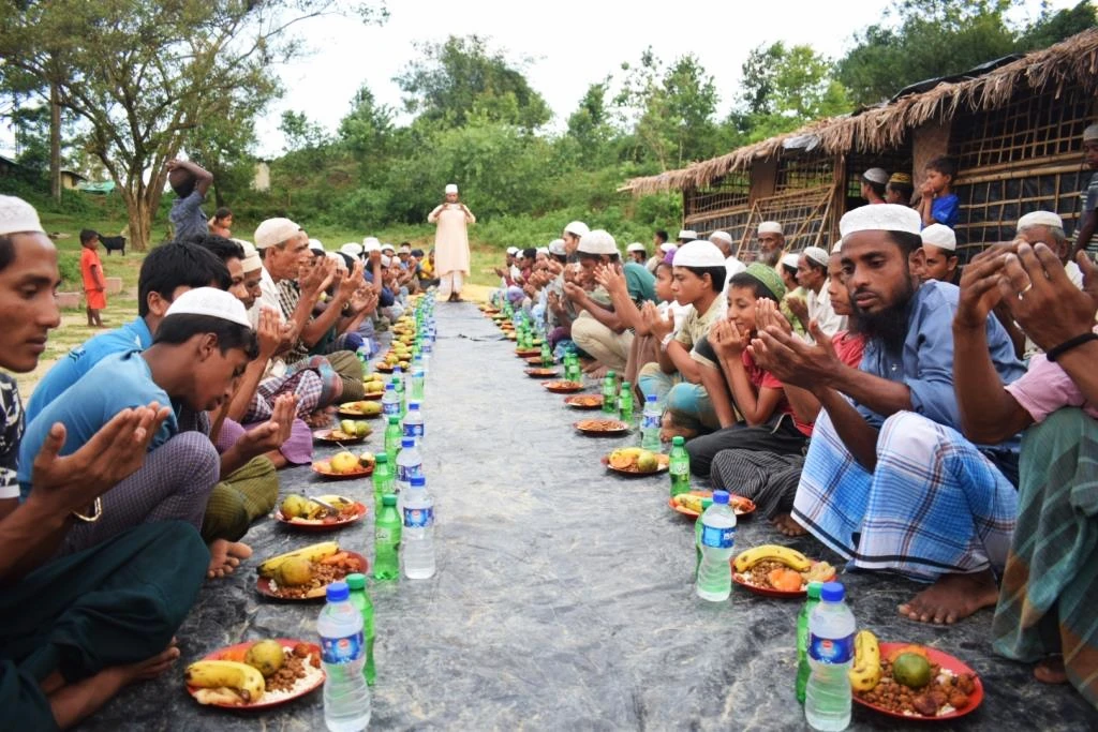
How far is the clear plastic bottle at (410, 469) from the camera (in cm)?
382.8
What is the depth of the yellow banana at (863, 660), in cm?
228.1
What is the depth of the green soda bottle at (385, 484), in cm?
405.9
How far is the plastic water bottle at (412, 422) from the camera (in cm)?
489.8
